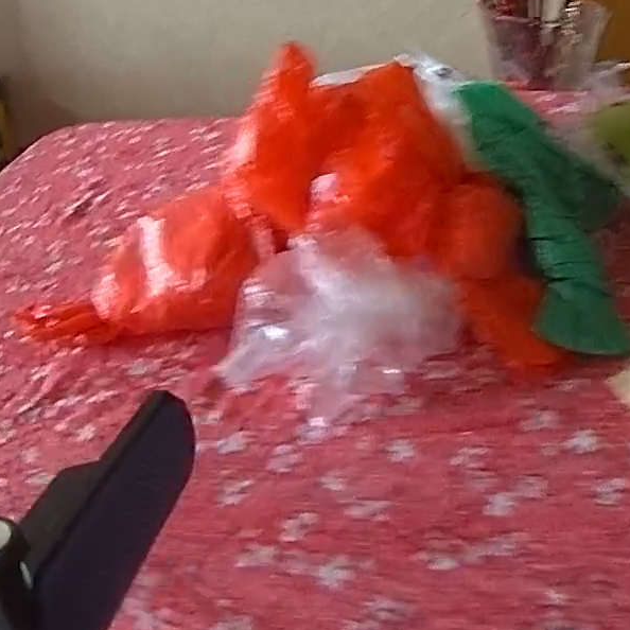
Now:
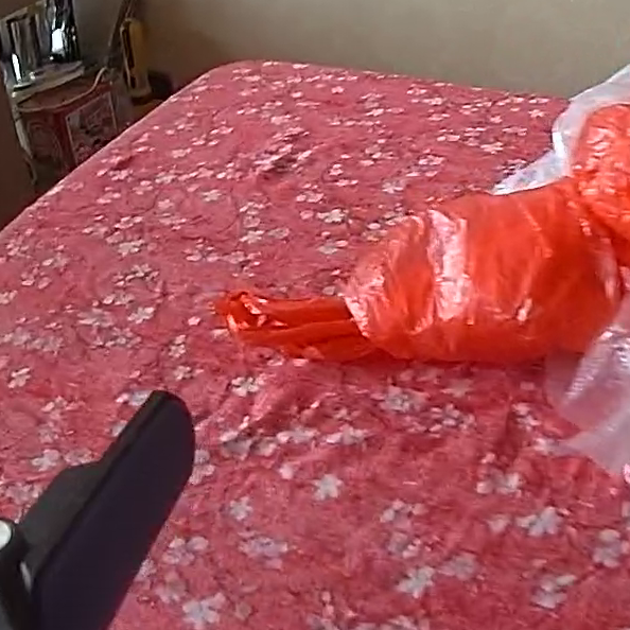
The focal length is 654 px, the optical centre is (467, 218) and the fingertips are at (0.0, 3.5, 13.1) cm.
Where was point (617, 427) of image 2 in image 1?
[241, 356]
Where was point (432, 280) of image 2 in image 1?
[143, 270]
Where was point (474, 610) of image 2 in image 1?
[178, 509]
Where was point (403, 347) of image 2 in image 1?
[136, 325]
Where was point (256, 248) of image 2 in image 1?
[56, 275]
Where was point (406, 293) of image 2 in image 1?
[129, 283]
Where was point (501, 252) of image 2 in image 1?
[184, 239]
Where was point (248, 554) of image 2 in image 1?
[31, 484]
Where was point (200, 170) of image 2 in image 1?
[22, 222]
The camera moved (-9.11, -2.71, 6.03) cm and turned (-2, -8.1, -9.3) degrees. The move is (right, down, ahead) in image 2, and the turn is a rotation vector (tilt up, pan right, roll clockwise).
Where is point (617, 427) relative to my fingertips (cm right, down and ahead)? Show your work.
Same point in image 1: (241, 356)
Lens distortion: too large to triangulate
Estimated depth ≈ 19.1 cm
Right of the camera ≈ 4.7 cm
Down from the camera ≈ 6.5 cm
From the fingertips = (right, down, depth) - fingertips = (4.7, 6.5, 19.1) - (0.0, 3.5, 13.1) = (4.7, 3.0, 6.0) cm
Between the fingers? no
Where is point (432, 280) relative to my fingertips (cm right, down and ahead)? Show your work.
Same point in image 1: (143, 270)
Lens distortion: too large to triangulate
Estimated depth ≈ 21.2 cm
Right of the camera = (x - centre x) × depth / focal length = (432 - 467) × 21.2 / 654 = -1.1 cm
Down from the camera = (y - centre y) × depth / focal length = (280 - 218) × 21.2 / 654 = 2.0 cm
From the fingertips = (right, down, depth) - fingertips = (-1.1, 2.0, 21.2) - (0.0, 3.5, 13.1) = (-1.1, -1.5, 8.1) cm
Between the fingers? no
